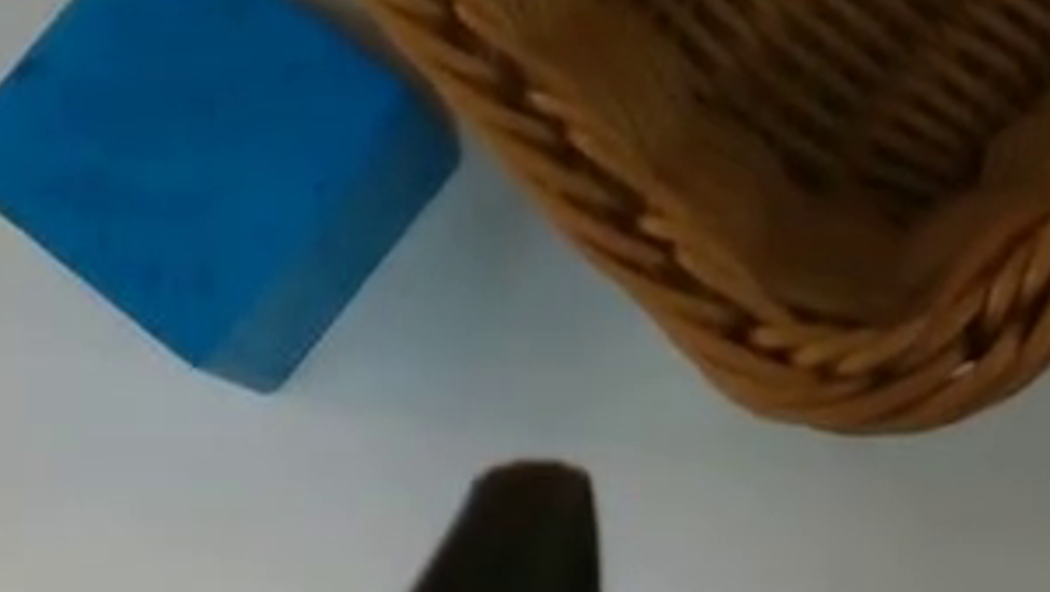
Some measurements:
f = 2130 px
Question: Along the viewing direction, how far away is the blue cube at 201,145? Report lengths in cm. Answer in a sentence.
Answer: Looking through the camera, the blue cube at 201,145 is about 30.3cm away.

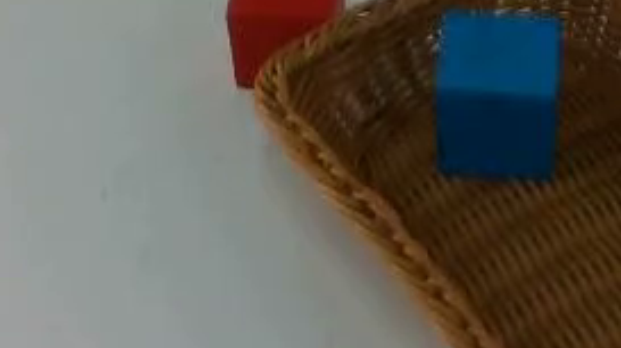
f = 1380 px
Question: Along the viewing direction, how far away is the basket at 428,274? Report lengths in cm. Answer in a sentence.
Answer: Looking through the camera, the basket at 428,274 is about 49.7cm away.

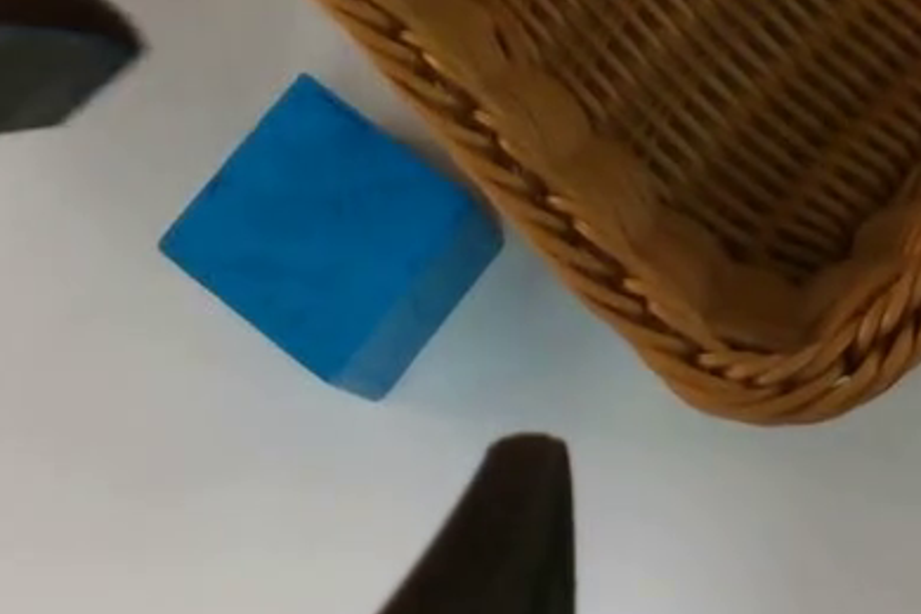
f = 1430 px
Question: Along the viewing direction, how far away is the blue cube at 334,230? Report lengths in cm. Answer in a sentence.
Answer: Looking through the camera, the blue cube at 334,230 is about 30.6cm away.

